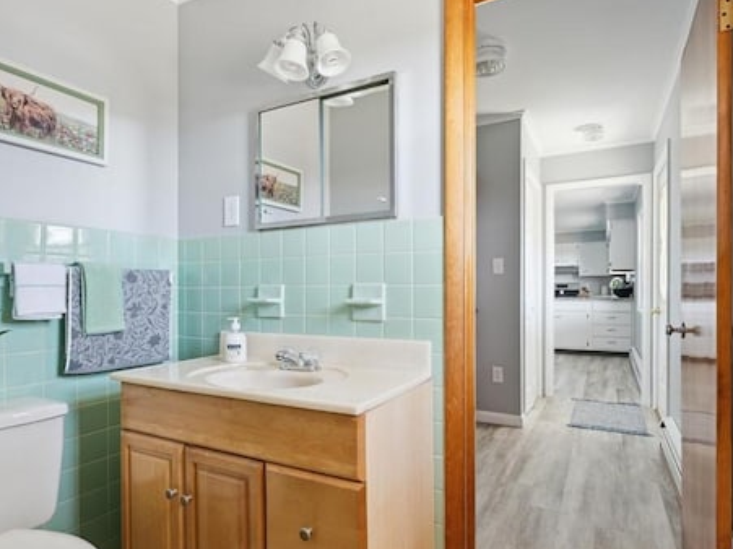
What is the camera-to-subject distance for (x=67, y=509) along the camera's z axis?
1.60m

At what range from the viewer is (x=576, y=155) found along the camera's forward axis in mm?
4244

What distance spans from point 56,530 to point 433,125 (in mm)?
1931

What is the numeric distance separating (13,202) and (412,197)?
1327mm

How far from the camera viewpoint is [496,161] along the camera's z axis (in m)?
3.57

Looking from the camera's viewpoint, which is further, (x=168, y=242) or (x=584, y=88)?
(x=584, y=88)

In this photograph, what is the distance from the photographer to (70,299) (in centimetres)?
159

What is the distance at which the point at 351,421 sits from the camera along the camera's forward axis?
1030 mm

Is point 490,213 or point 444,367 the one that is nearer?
point 444,367

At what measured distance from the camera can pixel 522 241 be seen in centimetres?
345

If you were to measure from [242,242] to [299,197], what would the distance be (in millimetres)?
324

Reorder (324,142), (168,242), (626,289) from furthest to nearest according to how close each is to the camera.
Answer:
(626,289)
(168,242)
(324,142)

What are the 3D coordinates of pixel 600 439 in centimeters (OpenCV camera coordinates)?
(167, 118, 306)

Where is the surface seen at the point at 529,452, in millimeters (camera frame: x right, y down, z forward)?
(1085, 1186, 2866)

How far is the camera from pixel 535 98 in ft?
10.5

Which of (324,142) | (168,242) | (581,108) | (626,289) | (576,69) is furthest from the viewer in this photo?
(626,289)

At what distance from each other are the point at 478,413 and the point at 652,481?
132 centimetres

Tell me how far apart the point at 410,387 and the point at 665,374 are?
286 centimetres

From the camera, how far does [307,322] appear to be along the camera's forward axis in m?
1.69

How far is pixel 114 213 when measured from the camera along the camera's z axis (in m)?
1.81

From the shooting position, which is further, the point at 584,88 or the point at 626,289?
the point at 626,289

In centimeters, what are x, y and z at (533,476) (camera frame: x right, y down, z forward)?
(97, 118, 249)

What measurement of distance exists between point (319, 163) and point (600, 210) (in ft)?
21.7
